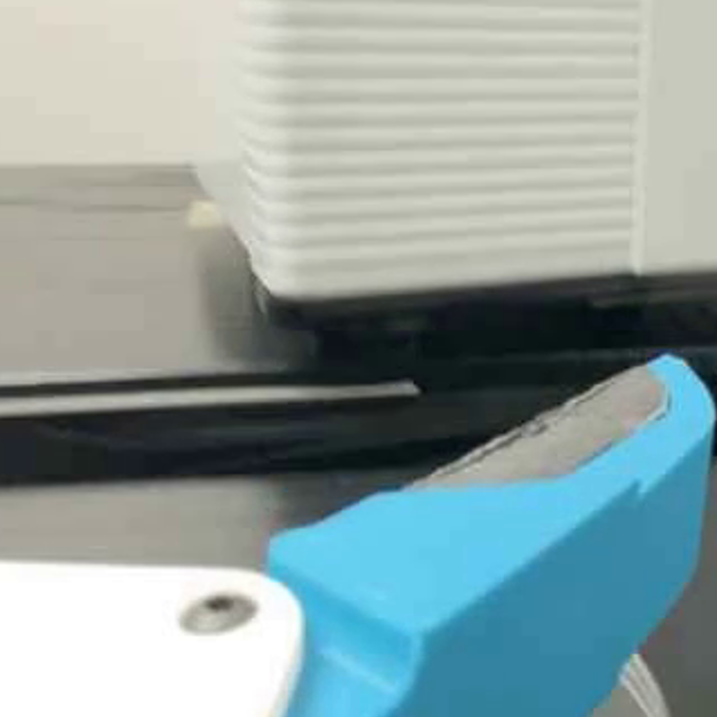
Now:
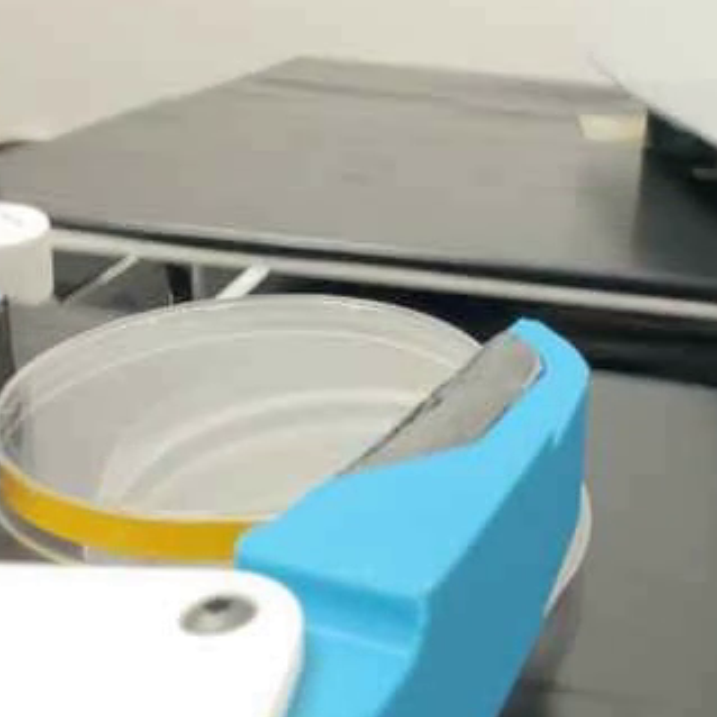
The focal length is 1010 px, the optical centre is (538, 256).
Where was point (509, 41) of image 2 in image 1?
[152, 129]
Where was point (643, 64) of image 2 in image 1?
[205, 151]
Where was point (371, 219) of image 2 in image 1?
out of view
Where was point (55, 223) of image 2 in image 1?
out of view
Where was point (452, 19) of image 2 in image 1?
[86, 112]
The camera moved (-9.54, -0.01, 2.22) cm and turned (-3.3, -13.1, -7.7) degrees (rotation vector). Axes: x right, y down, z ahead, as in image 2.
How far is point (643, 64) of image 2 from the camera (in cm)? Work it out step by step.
In image 1: (205, 151)
Lens distortion: small
With the camera's turn undone = (205, 151) rotated by (3.3, 13.1, 7.7) degrees = (465, 71)
Disparity in x = 465 - 643 = -178 px
Pixels from centre = 465 - 538 = -73 px
Depth = (focal length * move right - pixels from centre * move ahead) / disparity = (1010 * (-9.54) - (-73) * 2.22) / (-178) = (-9635.4 - (-162.06)) / (-178) = -9473.34 / (-178) = 53.2 cm
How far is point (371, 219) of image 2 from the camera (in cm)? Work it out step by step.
In image 1: out of view, so can't triangulate
Depth: about 42.5 cm
